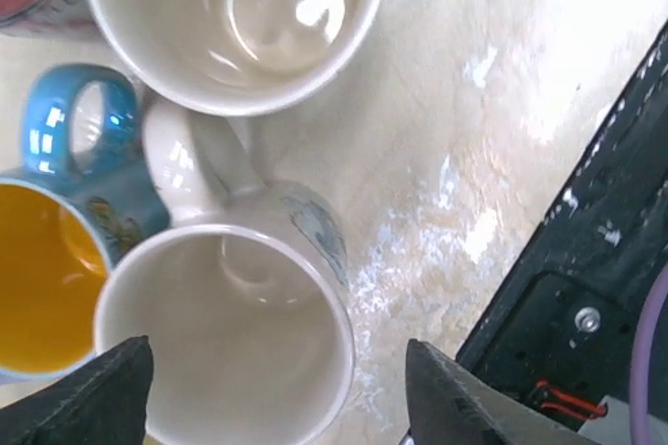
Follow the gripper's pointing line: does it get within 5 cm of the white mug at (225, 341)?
No.

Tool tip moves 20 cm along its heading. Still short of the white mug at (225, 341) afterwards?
No.

